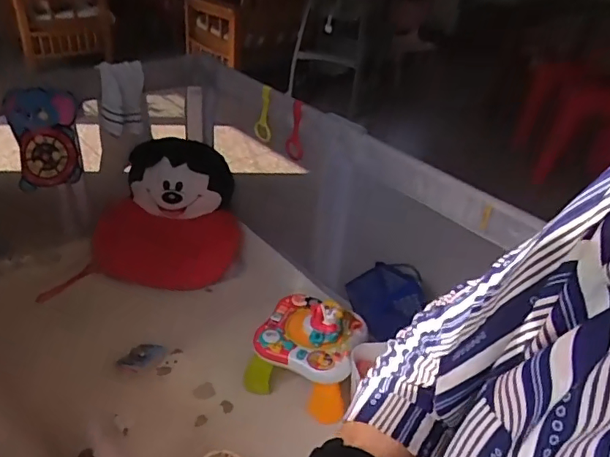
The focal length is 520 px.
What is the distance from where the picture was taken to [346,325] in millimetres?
1433

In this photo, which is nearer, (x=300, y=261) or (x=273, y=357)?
(x=273, y=357)

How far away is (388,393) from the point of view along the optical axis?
345 mm

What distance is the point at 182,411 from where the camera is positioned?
138.5 cm

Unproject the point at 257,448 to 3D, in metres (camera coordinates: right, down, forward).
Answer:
(-0.130, 0.600, 1.367)

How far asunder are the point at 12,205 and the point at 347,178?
4.371 feet

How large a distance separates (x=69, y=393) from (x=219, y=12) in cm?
167.7

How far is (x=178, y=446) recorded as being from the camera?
1.304 meters

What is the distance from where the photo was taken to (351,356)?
4.447ft

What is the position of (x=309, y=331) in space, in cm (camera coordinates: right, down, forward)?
(1.0, 27.7, 138.0)

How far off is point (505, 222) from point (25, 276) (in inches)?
59.88

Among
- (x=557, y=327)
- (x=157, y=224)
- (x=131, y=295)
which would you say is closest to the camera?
(x=557, y=327)

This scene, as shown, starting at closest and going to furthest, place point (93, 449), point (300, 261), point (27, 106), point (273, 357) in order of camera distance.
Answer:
point (93, 449), point (273, 357), point (27, 106), point (300, 261)

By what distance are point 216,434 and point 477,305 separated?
1235mm

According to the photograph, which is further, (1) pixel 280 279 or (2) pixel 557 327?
(1) pixel 280 279

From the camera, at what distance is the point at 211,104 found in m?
1.758

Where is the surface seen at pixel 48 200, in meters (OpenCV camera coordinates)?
(-1.045, -0.114, 2.051)

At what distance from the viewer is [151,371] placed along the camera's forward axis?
144.2 cm

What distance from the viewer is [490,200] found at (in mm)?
1109

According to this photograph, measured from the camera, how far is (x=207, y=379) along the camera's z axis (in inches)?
58.31

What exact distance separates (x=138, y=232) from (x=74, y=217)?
264 millimetres

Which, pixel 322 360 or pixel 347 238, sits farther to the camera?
pixel 347 238

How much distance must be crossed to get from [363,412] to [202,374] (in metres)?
1.246
